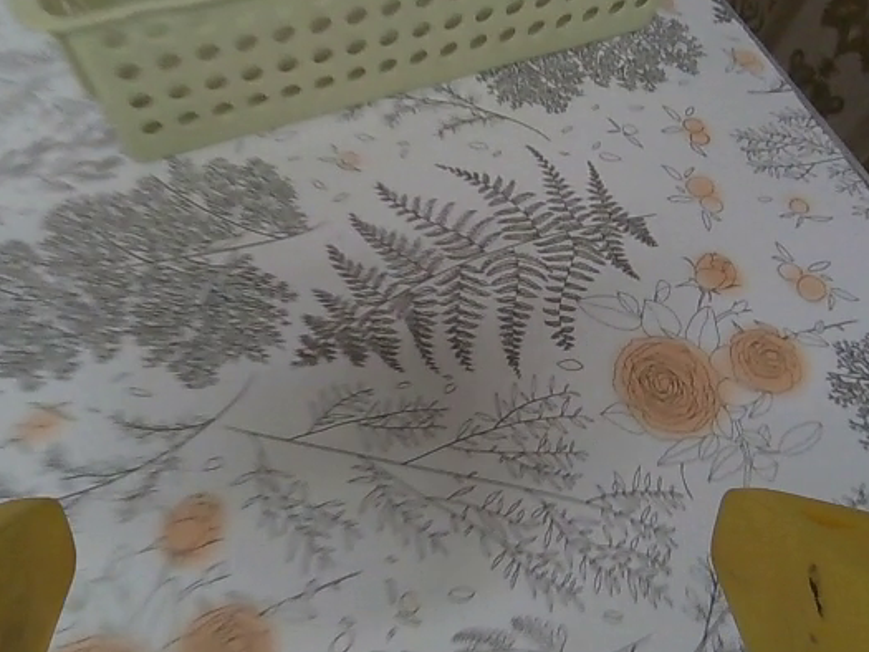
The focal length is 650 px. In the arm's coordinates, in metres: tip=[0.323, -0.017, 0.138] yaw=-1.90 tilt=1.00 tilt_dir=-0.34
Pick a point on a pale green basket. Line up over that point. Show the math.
Pale green basket: pixel (220, 10)
Spot straight below the gripper: (384, 608)
Offset right in the picture ≈ -0.057 m
Offset up in the picture ≈ 0.185 m
Picture right, in the arm's axes = (cos(yaw), sin(yaw)) = (cos(-1.90), sin(-1.90)) = (-0.323, -0.946)
Picture up, in the arm's axes = (-sin(yaw), cos(yaw)) = (0.946, -0.323)
Move = offset right × picture right + offset up × picture up = -0.057 × (-0.323, -0.946) + 0.185 × (0.946, -0.323) = (0.193, -0.006) m
Goal = tip + move = (0.323, -0.017) + (0.193, -0.006) = (0.516, -0.023) m
Length of the move = √(0.193² + (-0.006)²) = 0.193 m
Already lined up (within 0.02 m)? 0.193 ≥ 0.02, so no
